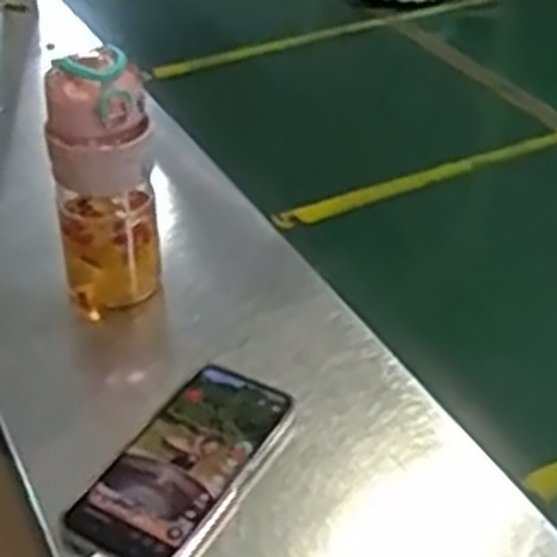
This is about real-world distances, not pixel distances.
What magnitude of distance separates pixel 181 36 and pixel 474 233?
2.137 ft

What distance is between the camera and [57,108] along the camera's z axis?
672 mm

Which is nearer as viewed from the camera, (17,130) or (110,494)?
(110,494)

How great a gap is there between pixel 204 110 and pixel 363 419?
0.581m

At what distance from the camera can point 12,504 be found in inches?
29.76

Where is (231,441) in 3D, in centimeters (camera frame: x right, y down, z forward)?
(-3.0, 10.2, 66.0)

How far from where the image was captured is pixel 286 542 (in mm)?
611

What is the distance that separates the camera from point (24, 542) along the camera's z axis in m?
0.738

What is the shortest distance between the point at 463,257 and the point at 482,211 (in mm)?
56

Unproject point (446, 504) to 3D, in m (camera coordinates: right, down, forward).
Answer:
(0.100, 0.134, 0.629)

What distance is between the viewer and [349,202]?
3.071 feet

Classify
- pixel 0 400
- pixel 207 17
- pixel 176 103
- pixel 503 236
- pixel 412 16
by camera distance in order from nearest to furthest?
pixel 0 400 < pixel 503 236 < pixel 176 103 < pixel 412 16 < pixel 207 17

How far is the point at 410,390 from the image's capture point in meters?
0.700

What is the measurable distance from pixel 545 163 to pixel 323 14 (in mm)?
560

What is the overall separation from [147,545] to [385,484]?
147 millimetres

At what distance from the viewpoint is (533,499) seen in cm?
65.3

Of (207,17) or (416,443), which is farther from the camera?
(207,17)

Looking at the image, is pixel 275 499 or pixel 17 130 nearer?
pixel 275 499

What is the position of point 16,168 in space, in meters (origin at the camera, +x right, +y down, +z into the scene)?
(-0.244, -0.102, 0.941)

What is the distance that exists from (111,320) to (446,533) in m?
0.309

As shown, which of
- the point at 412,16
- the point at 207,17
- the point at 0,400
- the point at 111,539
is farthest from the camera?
the point at 207,17

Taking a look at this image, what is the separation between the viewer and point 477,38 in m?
1.307

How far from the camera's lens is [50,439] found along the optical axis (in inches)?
27.25
